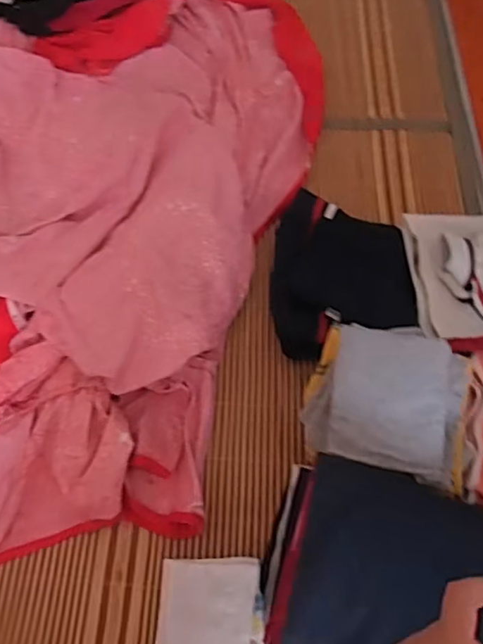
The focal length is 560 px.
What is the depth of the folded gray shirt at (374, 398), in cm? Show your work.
Edges: (310, 378), (460, 423)
Actual span ≈ 17.7 cm
Span in the image = √((460 − 310)² + (423 − 378)²) = 157 px
Depth = focal length × actual span ÷ span in the image = 560 × 17.7 ÷ 157 = 63.1 cm
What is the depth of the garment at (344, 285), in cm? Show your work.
Edges: (305, 188), (305, 361)
Actual span ≈ 25.3 cm
Span in the image = 361 − 188 = 173 px
Depth = focal length × actual span ÷ span in the image = 560 × 25.3 ÷ 173 = 81.9 cm
